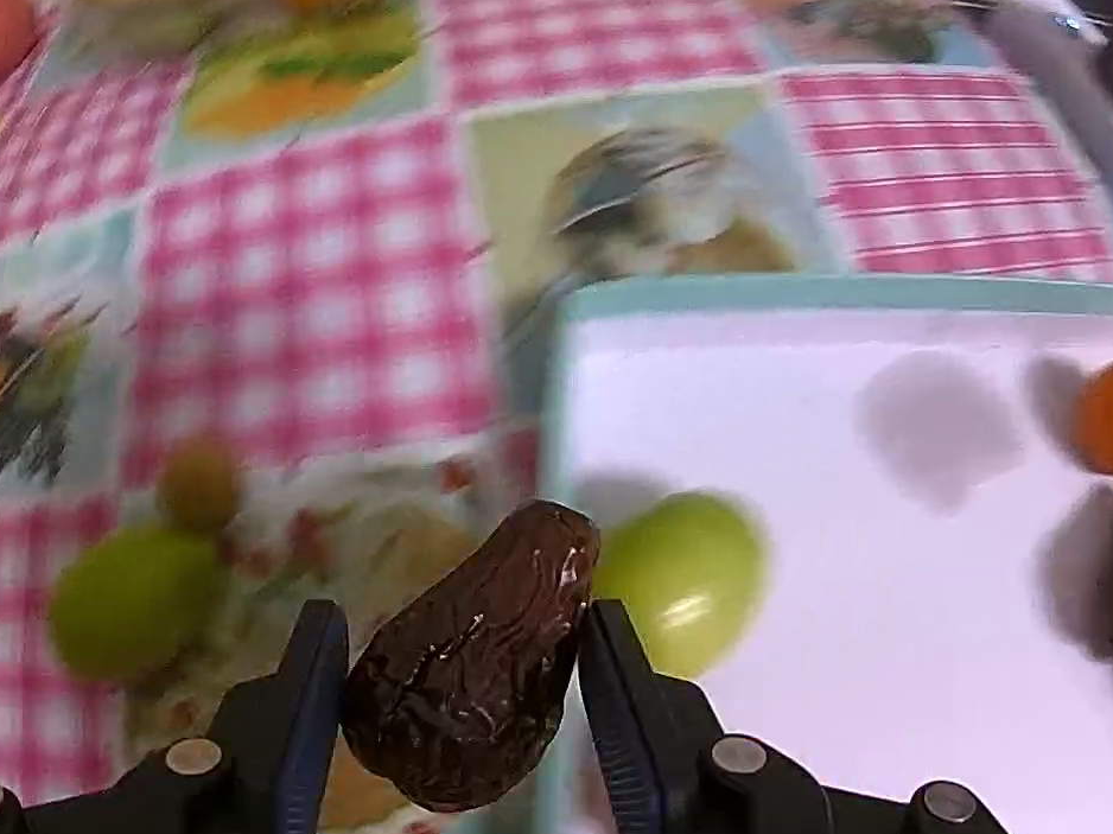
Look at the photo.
gripper aperture needed for the dark wrinkled date at pixel (456, 692)? 2.8 cm
Roughly how far is the dark wrinkled date at pixel (456, 692) from the small tan round fruit at pixel (198, 488) in the actual scene? 11.2 cm
Which is further off, the small tan round fruit at pixel (198, 488) or the green fruit at pixel (680, 568)? the small tan round fruit
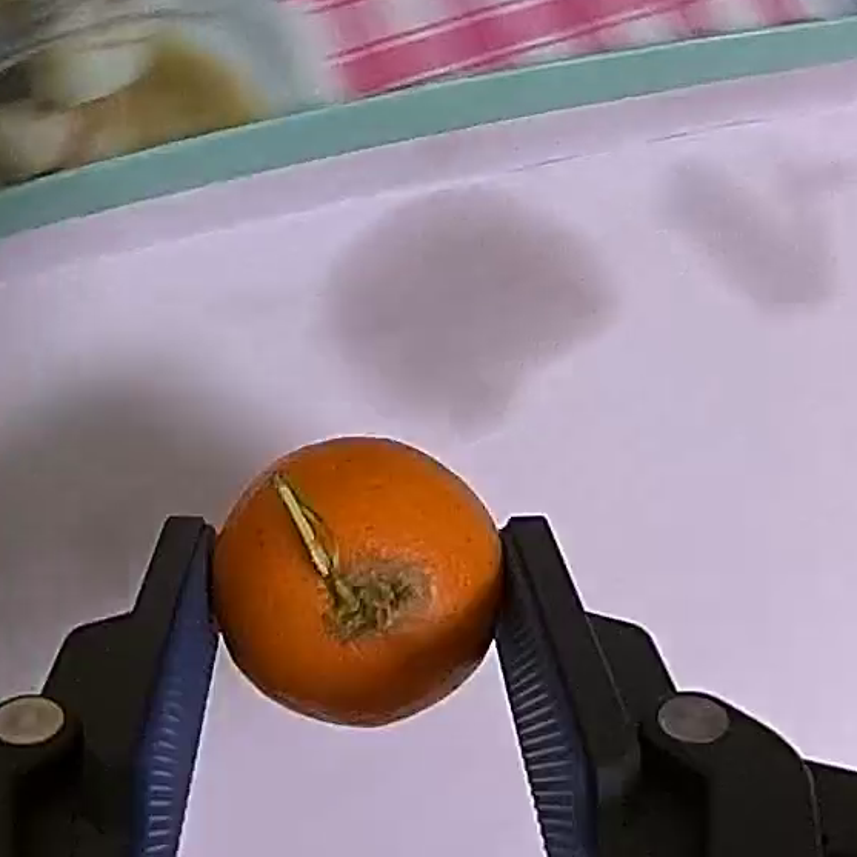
gripper aperture needed for the orange at pixel (354, 560)? 3.3 cm
Roughly how far is the white tray at pixel (851, 337) from the orange at pixel (354, 560) in the actual scene? 13.5 cm
Which is further off, the orange at pixel (354, 560) or the white tray at pixel (851, 337)? the white tray
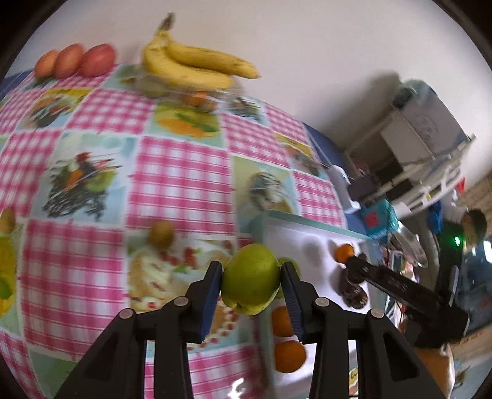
gripper aperture needed for the green apple at pixel (250, 286)? 3.5 cm
Roughly how far is the orange at pixel (289, 352) from the green apple at pixel (250, 286) in the actual scene? 10.9 cm
Which is further off, the green apple at pixel (250, 286) or the orange at pixel (289, 352)? the orange
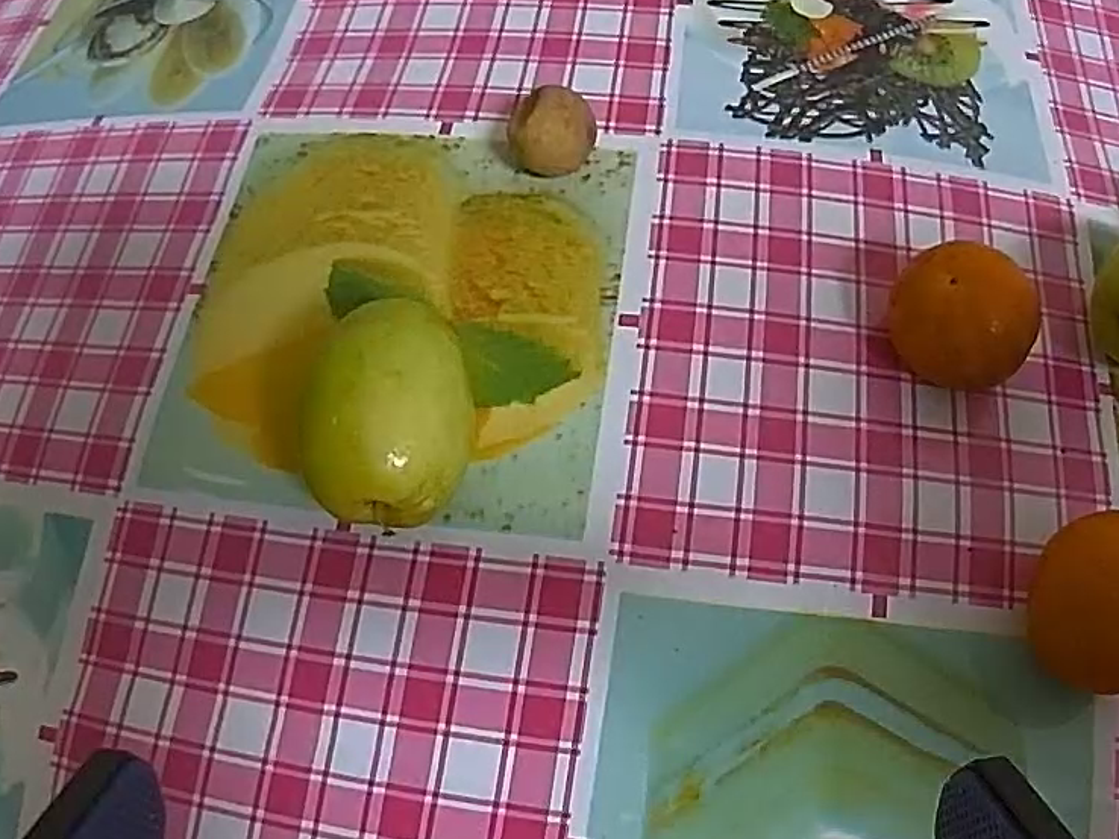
gripper aperture needed for the green fruit at pixel (387, 419)? 3.4 cm
Roughly how far is the orange at pixel (1112, 583) from the green fruit at pixel (387, 419) in the actual scene? 14.7 cm
